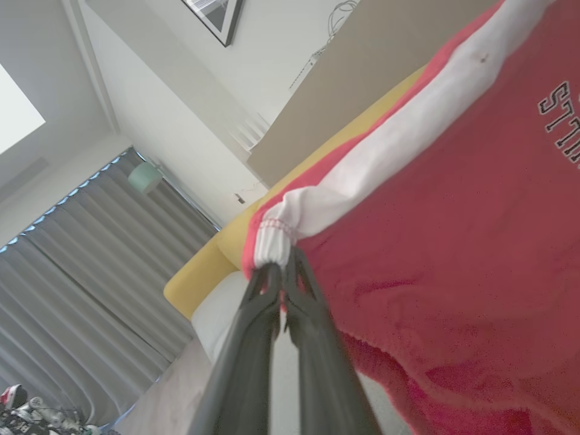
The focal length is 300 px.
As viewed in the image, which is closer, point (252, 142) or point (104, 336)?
point (252, 142)

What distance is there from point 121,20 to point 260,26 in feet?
3.473

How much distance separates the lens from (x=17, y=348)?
2758 millimetres

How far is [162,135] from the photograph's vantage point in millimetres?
2645

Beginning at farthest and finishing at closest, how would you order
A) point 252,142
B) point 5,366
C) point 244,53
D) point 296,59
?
1. point 5,366
2. point 252,142
3. point 244,53
4. point 296,59

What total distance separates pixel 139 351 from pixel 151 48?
3.001 meters

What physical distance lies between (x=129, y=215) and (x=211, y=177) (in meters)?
1.476

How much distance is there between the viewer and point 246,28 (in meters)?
1.522

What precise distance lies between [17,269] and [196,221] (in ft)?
6.162

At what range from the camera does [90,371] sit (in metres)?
2.983

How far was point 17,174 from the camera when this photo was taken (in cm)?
284.9

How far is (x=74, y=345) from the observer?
2.962m

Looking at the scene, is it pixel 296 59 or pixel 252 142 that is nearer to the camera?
pixel 296 59

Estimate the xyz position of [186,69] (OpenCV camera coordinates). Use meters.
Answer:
(-0.691, -0.992, 1.927)

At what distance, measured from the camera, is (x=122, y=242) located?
3.320m

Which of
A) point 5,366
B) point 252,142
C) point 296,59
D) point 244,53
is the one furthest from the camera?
point 5,366

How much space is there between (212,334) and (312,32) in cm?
155.9

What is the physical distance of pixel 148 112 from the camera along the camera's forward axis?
2442mm

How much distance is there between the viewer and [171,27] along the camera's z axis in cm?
191.5

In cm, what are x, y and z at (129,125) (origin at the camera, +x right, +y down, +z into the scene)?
(-175.6, -100.2, 313.6)

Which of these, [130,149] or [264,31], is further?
[130,149]

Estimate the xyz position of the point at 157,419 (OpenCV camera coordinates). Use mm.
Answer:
(-1039, 1589, 2276)

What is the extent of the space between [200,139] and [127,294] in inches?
84.46
